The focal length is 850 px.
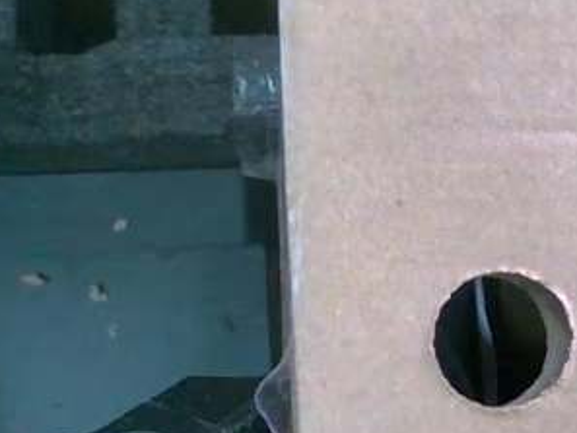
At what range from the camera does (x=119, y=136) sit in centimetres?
37.4

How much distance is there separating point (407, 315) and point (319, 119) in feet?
0.096

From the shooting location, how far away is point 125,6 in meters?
0.386

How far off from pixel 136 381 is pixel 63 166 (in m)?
0.120

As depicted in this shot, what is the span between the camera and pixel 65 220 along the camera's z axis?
1.435ft

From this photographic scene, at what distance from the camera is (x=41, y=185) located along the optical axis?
437mm

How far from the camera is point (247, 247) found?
1.517ft

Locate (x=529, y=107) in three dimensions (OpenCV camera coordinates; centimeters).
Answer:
(3.4, -1.5, 11.9)

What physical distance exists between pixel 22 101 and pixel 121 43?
1.85 inches

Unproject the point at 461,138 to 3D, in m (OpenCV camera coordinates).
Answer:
(0.024, -0.011, 0.118)

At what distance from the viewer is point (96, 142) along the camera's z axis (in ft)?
1.238

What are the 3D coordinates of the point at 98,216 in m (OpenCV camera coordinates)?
(-0.092, 0.001, 0.438)

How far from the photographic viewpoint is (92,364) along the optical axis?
1.504ft

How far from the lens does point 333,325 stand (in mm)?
114

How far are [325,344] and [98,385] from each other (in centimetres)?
36.7

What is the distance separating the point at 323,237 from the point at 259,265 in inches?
13.73

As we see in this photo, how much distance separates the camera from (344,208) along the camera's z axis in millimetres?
116
